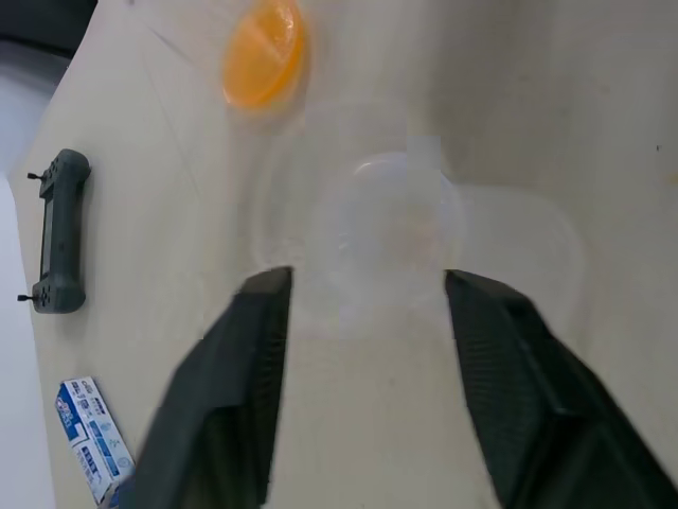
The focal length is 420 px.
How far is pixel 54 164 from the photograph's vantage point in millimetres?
571

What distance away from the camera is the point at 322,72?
1.038 ft

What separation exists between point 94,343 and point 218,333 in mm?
525

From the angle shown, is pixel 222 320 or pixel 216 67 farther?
pixel 216 67

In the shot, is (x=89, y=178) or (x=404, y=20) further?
(x=89, y=178)

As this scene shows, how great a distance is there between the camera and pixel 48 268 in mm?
533

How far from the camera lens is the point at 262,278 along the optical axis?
92 mm

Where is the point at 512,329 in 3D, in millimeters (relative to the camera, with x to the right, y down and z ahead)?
(29, 12, 70)

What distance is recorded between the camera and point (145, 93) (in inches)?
20.04

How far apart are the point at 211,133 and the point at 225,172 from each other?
5.2cm

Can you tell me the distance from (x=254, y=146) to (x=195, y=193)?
0.091 metres

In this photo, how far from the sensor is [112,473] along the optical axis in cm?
40.8

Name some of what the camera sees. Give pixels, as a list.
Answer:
- funnel [397,228]

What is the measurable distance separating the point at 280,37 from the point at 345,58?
3.02 inches

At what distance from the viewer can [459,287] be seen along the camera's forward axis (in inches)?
3.91

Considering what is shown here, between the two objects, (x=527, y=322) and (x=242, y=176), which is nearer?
(x=527, y=322)

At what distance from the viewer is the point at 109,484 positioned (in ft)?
1.311

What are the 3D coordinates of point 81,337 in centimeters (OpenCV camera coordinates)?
(-33.0, 10.5, 53.5)
